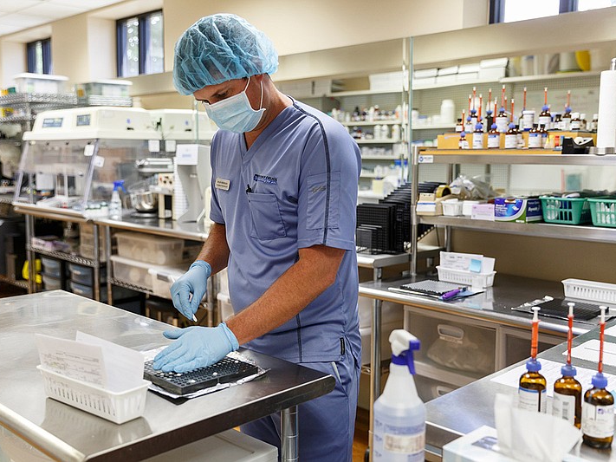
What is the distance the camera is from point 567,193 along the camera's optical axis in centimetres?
279

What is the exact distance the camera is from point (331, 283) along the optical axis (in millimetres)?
1704

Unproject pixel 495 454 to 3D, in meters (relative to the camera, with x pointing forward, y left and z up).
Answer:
(1.08, -0.32, -0.38)

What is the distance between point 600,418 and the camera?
113 cm

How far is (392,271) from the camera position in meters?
3.55

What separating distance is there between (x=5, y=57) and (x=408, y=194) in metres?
8.05

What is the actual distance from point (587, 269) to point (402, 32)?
94.2 inches

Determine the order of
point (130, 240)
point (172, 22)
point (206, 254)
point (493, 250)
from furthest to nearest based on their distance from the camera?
point (172, 22) > point (130, 240) > point (493, 250) > point (206, 254)

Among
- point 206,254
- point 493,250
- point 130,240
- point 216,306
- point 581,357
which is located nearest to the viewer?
point 581,357

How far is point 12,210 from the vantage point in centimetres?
674

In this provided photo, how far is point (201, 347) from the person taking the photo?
4.93 feet

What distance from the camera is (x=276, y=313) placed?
5.34ft

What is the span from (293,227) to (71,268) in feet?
12.9

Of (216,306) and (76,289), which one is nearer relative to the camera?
(216,306)

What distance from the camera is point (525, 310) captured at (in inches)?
98.2

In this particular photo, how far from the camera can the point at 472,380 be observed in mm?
2709

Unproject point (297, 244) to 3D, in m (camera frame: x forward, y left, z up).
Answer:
(1.71, 0.03, -0.04)

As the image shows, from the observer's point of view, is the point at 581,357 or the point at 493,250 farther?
the point at 493,250

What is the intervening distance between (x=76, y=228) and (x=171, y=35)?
7.30 ft

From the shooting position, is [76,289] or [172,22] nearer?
[76,289]

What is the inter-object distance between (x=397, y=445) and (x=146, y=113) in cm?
477

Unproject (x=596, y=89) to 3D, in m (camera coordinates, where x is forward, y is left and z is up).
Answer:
(4.25, -1.93, 0.94)

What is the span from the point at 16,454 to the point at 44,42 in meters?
9.07
